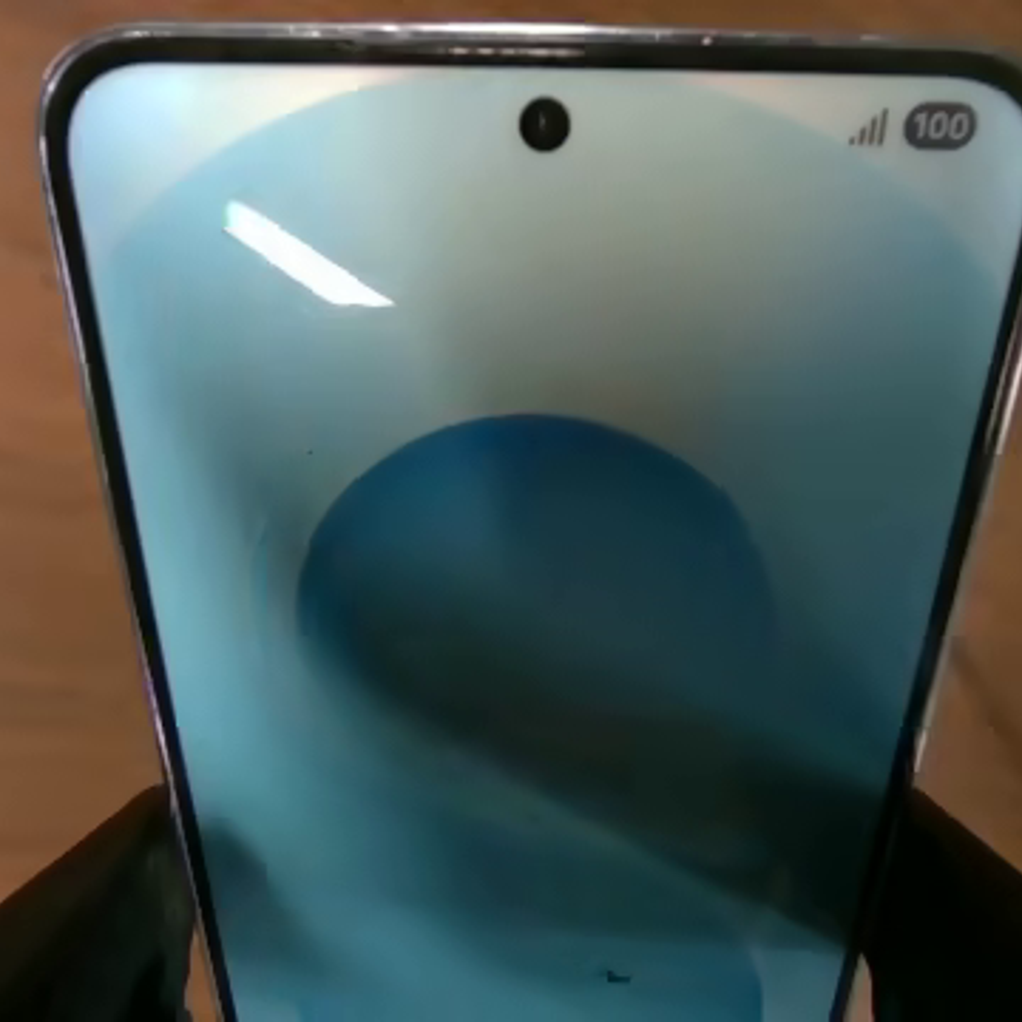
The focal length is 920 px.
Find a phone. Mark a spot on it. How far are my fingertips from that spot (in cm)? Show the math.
Where the fingertips would meet: pixel (532, 839), depth ~ 9.5 cm
Phone: pixel (555, 299), depth ~ 7.0 cm
Ahead = object depth - fingertip depth = 7.0 - 9.5 = -2.5 cm
Right of the fingertips ~ 0.2 cm
Down from the fingertips ~ -5.0 cm
Total distance = sqrt(ahead**2 + right**2 + down**2) = sqrt((-2.5)**2 + 0.2**2 + (-5.0)**2) = 5.6 cm
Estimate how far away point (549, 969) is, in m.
0.10
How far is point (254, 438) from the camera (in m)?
0.08
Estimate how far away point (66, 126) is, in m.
0.07
